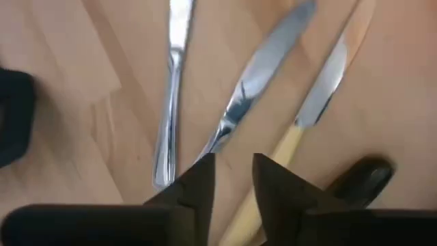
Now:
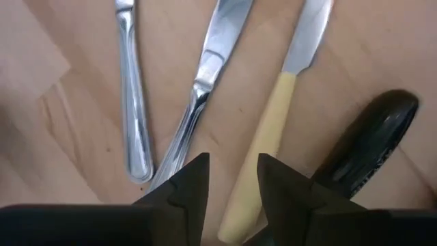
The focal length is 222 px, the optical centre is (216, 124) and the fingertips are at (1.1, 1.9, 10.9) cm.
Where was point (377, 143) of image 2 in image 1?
[362, 190]
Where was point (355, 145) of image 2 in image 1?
[345, 189]
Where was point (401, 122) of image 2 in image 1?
[381, 180]
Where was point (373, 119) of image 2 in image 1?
[362, 172]
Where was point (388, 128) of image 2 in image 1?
[372, 181]
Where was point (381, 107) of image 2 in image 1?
[367, 165]
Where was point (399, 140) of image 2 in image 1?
[376, 195]
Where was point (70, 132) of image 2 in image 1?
[109, 140]
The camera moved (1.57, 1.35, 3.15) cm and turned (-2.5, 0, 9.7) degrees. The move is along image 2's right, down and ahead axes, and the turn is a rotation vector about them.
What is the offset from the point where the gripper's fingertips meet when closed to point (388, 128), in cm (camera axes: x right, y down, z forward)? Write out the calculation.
Same point in image 1: (372, 181)
Lens distortion: small, but the parallax is too slight for a reliable depth
Estimated depth: about 10.8 cm
Right of the camera = (x - centre x) * depth / focal length = (388 - 216) * 10.8 / 222 = 8.4 cm
Down from the camera = (y - centre y) * depth / focal length = (128 - 124) * 10.8 / 222 = 0.2 cm
From the fingertips = (right, down, depth) - fingertips = (8.4, 0.2, 10.8) - (1.1, 1.9, 10.9) = (7.3, -1.7, -0.1) cm
Is that point where the fingertips would close? no
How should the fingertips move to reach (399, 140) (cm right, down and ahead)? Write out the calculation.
Same point in image 1: (376, 195)
Lens distortion: small
Corrected for the turn = (376, 195) rotated by (2.5, 0, -9.7) degrees = (383, 157)
Parallax in y = 157 - 140 = 17 px
Pixels from centre = 157 - 124 = 33 px
Depth = (focal length * move down - pixels from centre * move ahead) / parallax = (222 * 1.35 - 33 * 3.15) / 17 = (299.7 - 103.95) / 17 = 195.75 / 17 = 11.5 cm
Right of the camera = (x - centre x) * depth / focal length = (399 - 216) * 11.5 / 222 = 9.5 cm
Down from the camera = (y - centre y) * depth / focal length = (140 - 124) * 11.5 / 222 = 0.8 cm
From the fingertips = (right, down, depth) - fingertips = (9.5, 0.8, 11.5) - (1.1, 1.9, 10.9) = (8.4, -1.1, 0.6) cm
Is that point where the fingertips would close? no
